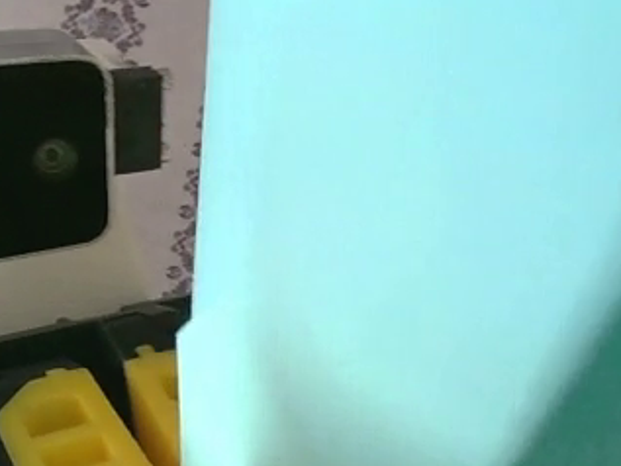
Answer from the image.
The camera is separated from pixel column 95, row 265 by 16.1 cm.
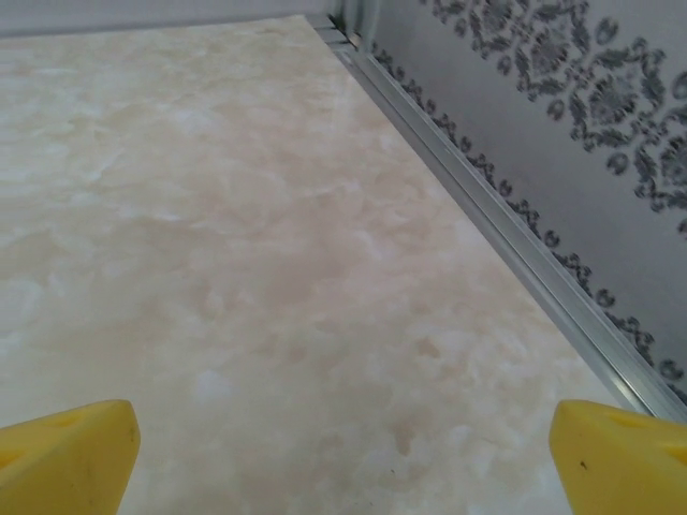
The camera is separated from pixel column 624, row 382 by 23.1 cm.
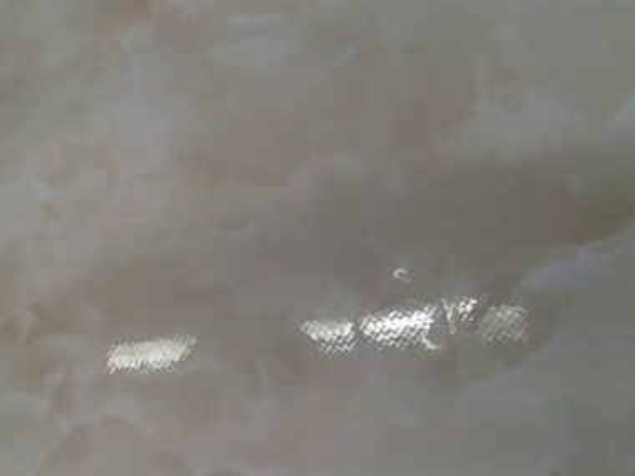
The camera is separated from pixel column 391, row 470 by 13.1 cm.
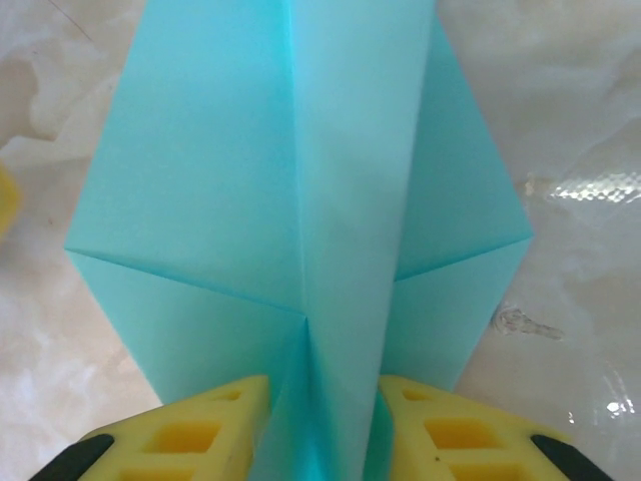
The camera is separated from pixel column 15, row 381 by 13.8 cm.
